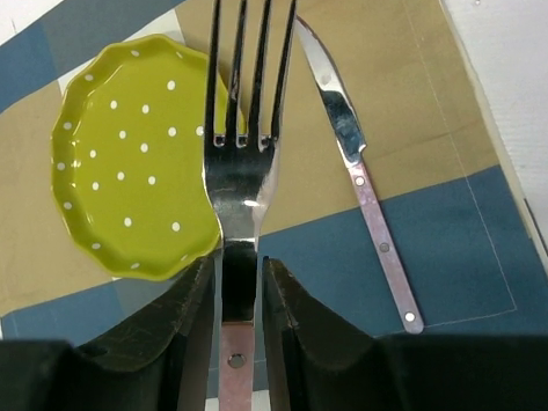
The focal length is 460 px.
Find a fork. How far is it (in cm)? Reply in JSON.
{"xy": [246, 147], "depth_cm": 14.0}
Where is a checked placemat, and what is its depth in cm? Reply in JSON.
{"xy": [450, 228], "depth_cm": 28.0}
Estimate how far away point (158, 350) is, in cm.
7.3
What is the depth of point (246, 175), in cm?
14.1
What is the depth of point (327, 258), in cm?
31.6
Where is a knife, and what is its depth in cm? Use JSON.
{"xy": [362, 188], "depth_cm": 30.1}
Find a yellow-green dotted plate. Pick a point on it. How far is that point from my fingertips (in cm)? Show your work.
Where the fingertips would meet: pixel (237, 267), depth: about 14.9 cm
Yellow-green dotted plate: pixel (131, 169), depth: about 38.3 cm
Forward = object depth - fingertip depth = 38.3 - 14.9 = 23.4 cm
Right of the fingertips: about -8.8 cm
Down from the fingertips: about -4.9 cm
Straight-line distance = sqrt(forward^2 + right^2 + down^2) = sqrt(23.4^2 + (-8.8)^2 + (-4.9)^2) = 25.5 cm
